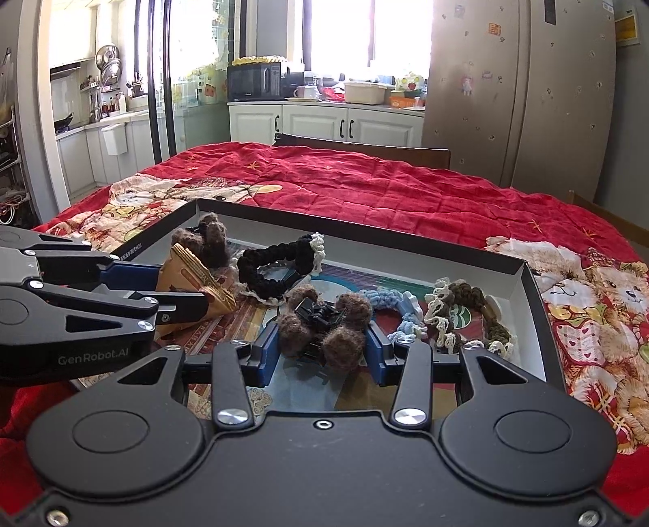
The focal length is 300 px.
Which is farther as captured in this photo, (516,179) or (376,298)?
(516,179)

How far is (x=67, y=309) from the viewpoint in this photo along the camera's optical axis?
8.8cm

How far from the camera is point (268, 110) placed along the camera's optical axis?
179.6 cm

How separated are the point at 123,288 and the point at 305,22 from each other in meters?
2.431

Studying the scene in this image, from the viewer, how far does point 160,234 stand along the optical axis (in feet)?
0.825

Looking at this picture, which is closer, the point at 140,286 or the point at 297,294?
the point at 297,294

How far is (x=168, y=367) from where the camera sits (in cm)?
7.3

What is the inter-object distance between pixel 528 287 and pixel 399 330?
0.112 m

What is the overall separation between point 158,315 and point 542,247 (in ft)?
1.240

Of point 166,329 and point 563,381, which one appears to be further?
point 166,329

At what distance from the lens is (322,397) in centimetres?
15.0

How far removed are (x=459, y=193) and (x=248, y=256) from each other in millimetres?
356

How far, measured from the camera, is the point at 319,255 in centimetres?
21.1

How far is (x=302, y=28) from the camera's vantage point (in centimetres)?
181.7

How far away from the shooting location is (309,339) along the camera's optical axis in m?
0.131

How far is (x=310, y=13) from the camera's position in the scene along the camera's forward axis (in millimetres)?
1758

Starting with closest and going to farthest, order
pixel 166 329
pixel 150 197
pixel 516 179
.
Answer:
1. pixel 166 329
2. pixel 150 197
3. pixel 516 179

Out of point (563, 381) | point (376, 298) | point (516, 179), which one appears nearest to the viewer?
point (563, 381)

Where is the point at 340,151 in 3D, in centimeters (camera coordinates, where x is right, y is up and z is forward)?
(3.3, 19.9, 55.7)

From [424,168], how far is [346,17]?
1.964m

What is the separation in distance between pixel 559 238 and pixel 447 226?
0.178 meters

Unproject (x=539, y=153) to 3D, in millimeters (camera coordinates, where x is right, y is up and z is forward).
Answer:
(939, 443, 1007)

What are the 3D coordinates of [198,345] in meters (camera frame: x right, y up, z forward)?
(-0.079, -0.058, 0.175)
